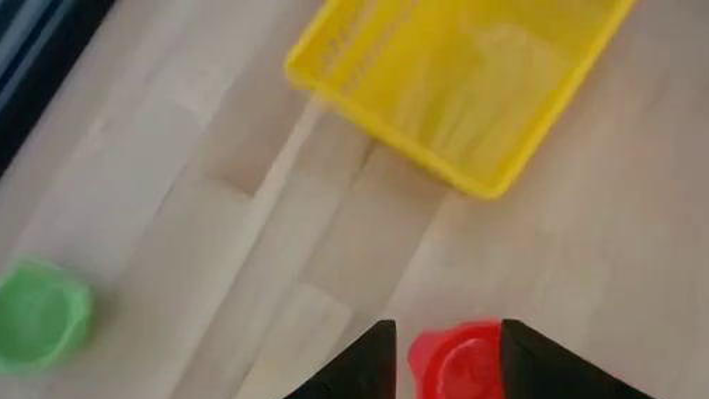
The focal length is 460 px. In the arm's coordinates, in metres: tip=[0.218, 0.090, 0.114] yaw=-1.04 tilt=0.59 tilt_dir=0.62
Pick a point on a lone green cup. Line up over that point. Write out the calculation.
Lone green cup: at (21, 316)
Spot straight below the gripper: (441, 352)
Offset right in the picture ≈ -0.223 m
Offset up in the picture ≈ 0.021 m
Picture right, in the arm's axes = (cos(yaw), sin(yaw)) = (cos(-1.04), sin(-1.04)) = (0.506, -0.862)
Picture up, in the arm's axes = (-sin(yaw), cos(yaw)) = (0.862, 0.506)
Move = offset right × picture right + offset up × picture up = -0.223 × (0.506, -0.862) + 0.021 × (0.862, 0.506) = (-0.095, 0.203) m
Goal = tip + move = (0.218, 0.090) + (-0.095, 0.203) = (0.123, 0.293) m
Length of the move = √((-0.095)² + 0.203²) = 0.224 m
Lined up already (within 0.02 m)? 0.224 ≥ 0.02, so no
